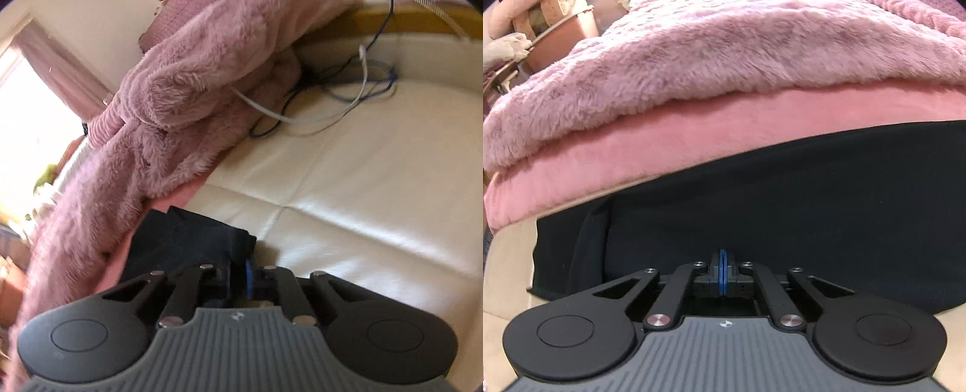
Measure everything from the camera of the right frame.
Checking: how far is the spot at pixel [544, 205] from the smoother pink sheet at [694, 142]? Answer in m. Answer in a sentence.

The vector from the spot at pixel [544, 205] to the smoother pink sheet at [694, 142] has a length of 0.221 m.

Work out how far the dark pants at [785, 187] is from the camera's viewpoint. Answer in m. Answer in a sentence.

The depth of the dark pants at [785, 187] is 0.179 m.

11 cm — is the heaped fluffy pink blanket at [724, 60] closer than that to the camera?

nope

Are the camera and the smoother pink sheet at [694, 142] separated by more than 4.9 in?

yep

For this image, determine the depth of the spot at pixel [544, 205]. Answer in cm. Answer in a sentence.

The camera sees the spot at pixel [544, 205] at a depth of 23.1 cm.

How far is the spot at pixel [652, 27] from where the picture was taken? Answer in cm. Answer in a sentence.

The estimated depth of the spot at pixel [652, 27] from the camera is 19.9 cm.

